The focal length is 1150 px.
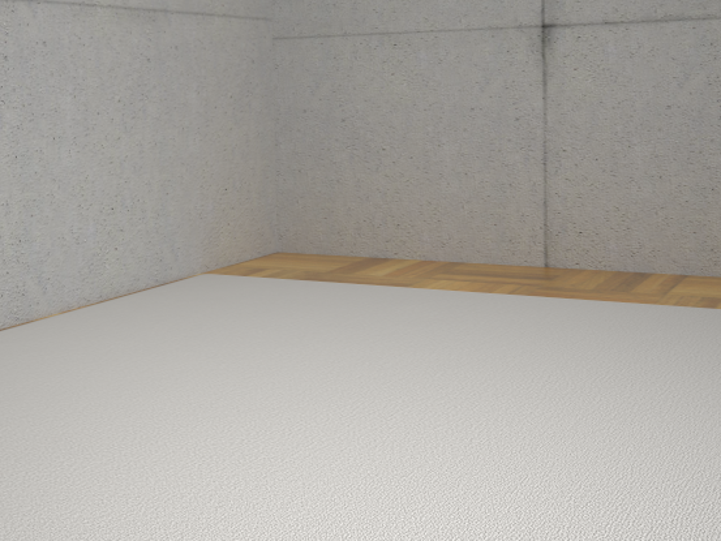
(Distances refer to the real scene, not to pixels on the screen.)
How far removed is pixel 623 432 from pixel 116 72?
2.66m

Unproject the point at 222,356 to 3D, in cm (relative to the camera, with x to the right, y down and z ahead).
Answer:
(-44, 27, 366)

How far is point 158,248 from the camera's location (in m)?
4.96

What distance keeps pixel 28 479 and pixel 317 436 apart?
2.27 feet

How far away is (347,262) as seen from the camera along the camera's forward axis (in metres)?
5.53

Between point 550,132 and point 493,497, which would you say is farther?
point 550,132

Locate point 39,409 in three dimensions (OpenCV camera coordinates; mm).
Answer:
(-856, 371, 3081)

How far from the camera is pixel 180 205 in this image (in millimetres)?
5089

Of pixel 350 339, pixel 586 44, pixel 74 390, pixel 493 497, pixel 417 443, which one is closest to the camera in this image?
pixel 493 497

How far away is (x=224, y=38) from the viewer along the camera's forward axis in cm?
533

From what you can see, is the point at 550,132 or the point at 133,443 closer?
the point at 133,443

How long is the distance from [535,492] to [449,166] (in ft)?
10.3

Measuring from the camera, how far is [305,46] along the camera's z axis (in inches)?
223

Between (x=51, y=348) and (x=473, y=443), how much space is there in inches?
64.7

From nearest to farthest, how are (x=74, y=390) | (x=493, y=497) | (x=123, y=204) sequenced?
(x=493, y=497), (x=74, y=390), (x=123, y=204)

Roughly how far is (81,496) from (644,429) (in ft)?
4.41

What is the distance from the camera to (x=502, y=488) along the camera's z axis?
2484mm

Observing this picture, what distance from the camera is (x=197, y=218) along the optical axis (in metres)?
5.22

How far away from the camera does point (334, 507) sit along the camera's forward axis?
7.79 feet

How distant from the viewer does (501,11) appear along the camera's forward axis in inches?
205

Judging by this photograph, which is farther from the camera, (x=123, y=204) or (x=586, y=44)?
(x=586, y=44)

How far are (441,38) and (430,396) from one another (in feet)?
8.56

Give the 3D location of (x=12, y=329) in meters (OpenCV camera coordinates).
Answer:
(-1.25, 0.21, 4.11)
